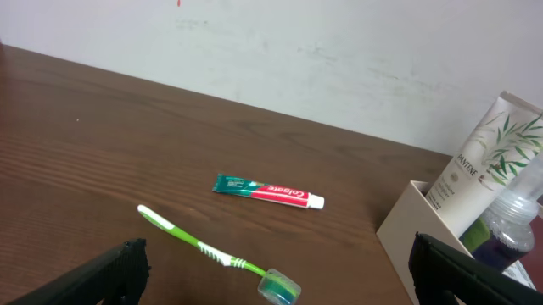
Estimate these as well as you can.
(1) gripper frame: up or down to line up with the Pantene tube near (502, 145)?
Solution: Down
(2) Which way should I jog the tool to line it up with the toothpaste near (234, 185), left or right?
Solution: Left
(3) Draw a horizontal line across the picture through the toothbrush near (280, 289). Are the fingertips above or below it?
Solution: Above
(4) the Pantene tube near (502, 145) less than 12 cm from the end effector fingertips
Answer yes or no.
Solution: No
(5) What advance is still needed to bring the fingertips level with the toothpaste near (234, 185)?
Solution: 23.5 cm
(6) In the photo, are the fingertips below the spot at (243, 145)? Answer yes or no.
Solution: Yes
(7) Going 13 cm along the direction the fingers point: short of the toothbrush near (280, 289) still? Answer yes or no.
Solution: No
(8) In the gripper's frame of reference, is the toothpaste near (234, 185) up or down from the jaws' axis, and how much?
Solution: Down 12.6 cm
